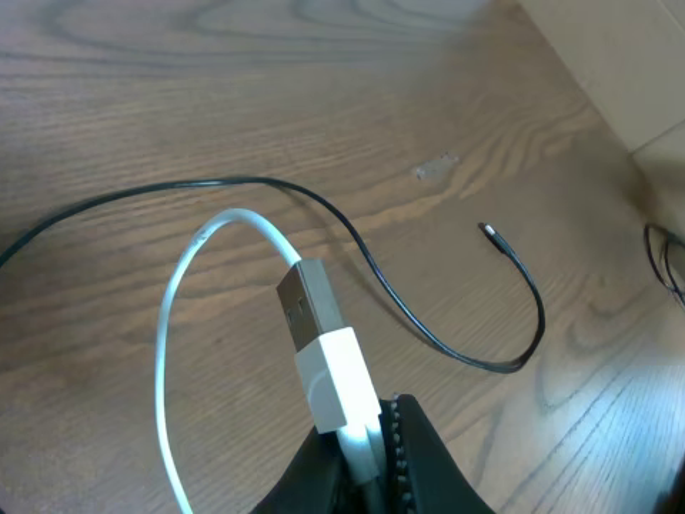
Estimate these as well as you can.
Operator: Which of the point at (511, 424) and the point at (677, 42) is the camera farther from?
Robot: point at (677, 42)
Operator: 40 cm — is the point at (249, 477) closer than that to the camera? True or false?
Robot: true
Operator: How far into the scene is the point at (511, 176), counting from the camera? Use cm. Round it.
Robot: 57
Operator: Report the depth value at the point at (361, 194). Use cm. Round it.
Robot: 43
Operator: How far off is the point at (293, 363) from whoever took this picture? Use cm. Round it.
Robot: 32
